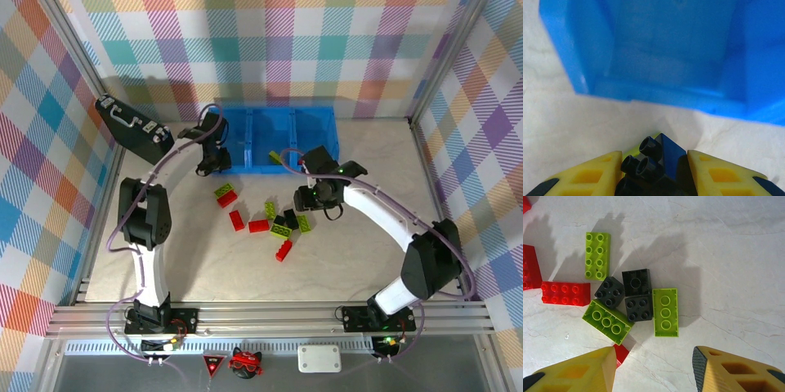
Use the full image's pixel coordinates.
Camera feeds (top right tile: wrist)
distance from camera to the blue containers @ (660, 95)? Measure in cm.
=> 13.0
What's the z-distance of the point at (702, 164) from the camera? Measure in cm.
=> 7.3
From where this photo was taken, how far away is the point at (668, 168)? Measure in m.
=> 0.072
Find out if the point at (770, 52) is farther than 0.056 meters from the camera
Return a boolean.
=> True
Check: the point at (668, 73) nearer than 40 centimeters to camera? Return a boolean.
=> True
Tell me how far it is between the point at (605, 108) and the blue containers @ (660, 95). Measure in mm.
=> 78
